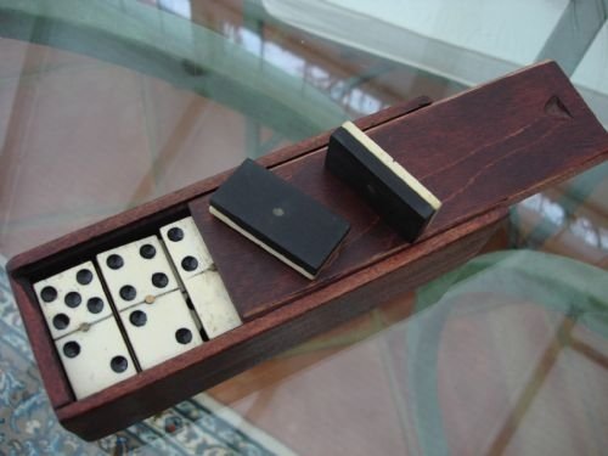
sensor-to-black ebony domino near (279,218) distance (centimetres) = 31.4
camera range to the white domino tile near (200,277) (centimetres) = 32.3
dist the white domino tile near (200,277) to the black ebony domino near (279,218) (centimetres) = 3.4
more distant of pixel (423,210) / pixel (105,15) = pixel (105,15)
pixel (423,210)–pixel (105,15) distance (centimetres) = 19.7
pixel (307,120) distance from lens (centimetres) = 42.5
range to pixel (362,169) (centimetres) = 31.6
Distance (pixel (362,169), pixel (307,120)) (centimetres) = 11.3
